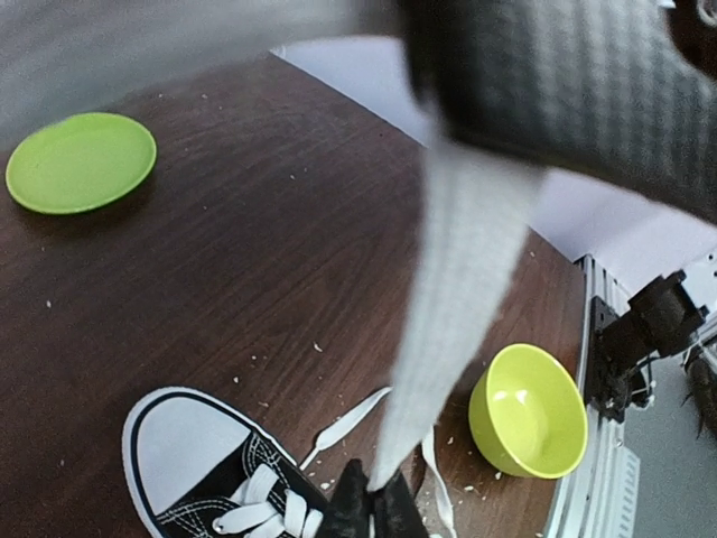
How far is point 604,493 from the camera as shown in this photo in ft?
0.944

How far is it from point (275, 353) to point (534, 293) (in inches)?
12.96

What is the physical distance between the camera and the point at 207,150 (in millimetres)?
359

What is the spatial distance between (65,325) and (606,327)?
0.560 m

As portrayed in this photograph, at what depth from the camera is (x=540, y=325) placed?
40.5cm

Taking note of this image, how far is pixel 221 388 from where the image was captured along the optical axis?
22.8 centimetres

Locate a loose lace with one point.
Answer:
[346, 417]

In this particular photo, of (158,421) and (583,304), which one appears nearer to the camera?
(158,421)

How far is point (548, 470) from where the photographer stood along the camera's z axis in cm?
24.3

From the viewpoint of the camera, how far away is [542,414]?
0.303 metres

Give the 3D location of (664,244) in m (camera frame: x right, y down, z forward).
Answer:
(0.506, -0.060, 0.504)

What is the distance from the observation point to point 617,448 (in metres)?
0.331

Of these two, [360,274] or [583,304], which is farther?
[583,304]

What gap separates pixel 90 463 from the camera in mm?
162

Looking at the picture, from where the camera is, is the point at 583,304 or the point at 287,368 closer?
the point at 287,368

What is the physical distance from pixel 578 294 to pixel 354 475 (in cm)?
51.0

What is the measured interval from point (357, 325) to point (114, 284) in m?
0.194

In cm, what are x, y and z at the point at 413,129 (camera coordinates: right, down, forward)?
(7.3, -24.0, 56.7)
